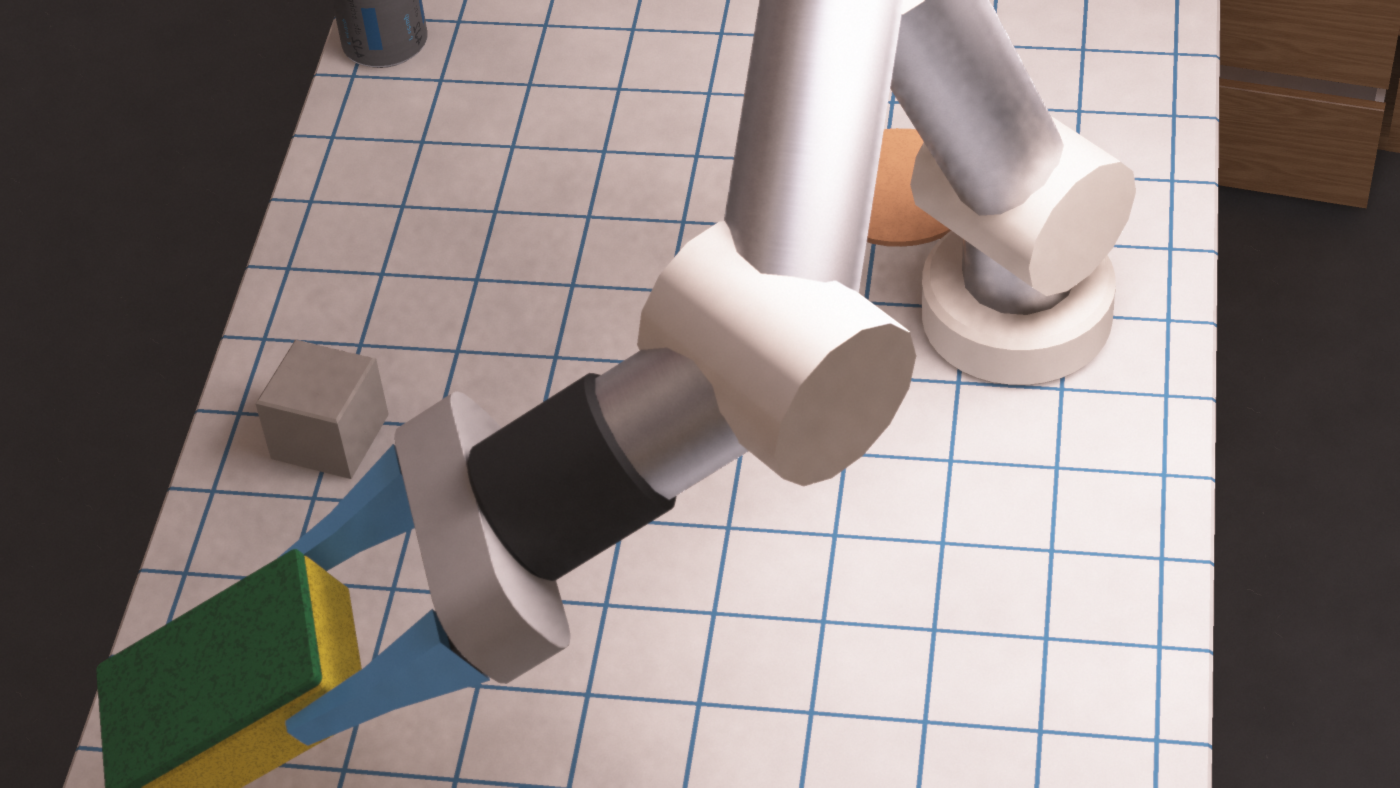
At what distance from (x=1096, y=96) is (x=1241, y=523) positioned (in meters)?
0.804

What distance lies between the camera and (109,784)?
1117 millimetres

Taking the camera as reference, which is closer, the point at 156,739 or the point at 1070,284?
the point at 156,739

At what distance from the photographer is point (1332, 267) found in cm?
243.7

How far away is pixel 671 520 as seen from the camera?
1.334m

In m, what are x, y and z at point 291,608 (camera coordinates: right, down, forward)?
(-0.175, 0.092, 1.115)

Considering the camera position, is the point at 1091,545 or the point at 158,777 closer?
the point at 158,777

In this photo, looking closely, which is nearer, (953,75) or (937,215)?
(953,75)

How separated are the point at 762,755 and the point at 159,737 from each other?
0.945 feet

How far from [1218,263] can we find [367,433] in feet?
4.179

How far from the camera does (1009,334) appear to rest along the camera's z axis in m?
1.358

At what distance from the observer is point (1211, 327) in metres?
1.400

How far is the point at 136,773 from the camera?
1112 mm

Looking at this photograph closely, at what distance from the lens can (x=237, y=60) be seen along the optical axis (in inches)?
107.44

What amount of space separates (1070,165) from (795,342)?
0.319 m

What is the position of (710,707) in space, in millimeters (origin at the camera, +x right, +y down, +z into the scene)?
(5, 151, 1255)

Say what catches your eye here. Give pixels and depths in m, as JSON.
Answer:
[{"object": "block", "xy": [322, 408], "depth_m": 1.336}]

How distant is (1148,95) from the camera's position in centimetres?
152.6
